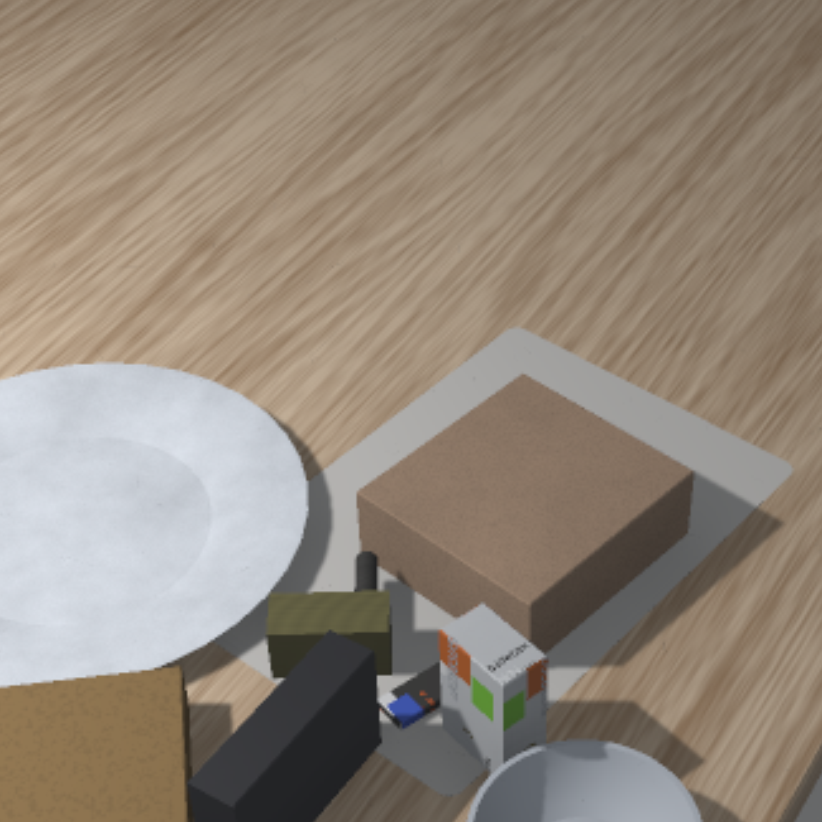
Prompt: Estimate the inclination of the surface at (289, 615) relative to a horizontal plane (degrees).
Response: 0

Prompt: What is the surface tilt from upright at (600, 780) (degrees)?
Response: 39

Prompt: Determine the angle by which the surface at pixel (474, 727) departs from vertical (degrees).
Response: 0

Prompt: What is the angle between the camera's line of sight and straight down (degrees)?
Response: 49

